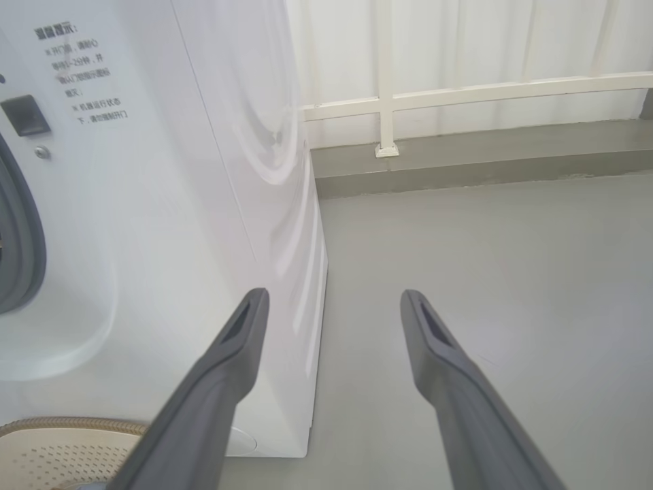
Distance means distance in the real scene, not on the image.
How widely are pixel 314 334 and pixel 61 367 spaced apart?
32.2cm

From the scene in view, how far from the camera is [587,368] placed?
471 millimetres

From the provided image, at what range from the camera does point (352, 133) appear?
1.00 m

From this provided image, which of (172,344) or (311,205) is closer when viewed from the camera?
(172,344)

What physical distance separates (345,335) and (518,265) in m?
0.37

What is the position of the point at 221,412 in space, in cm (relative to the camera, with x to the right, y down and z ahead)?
(-2.0, 3.2, 6.3)

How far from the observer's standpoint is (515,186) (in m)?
0.86

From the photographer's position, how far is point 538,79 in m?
0.85

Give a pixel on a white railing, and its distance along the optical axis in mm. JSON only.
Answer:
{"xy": [503, 88], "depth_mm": 851}

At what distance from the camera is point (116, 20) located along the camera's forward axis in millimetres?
140

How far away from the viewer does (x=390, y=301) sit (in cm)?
63.7

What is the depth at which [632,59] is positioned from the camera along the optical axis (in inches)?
31.82

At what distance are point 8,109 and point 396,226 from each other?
72.6cm

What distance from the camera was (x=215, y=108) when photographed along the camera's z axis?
0.21 meters

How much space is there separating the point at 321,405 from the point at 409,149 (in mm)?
769

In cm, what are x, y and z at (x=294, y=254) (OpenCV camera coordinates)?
(-4.0, 1.2, 42.3)

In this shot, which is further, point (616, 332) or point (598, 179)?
point (598, 179)

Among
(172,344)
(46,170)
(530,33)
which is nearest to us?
(46,170)
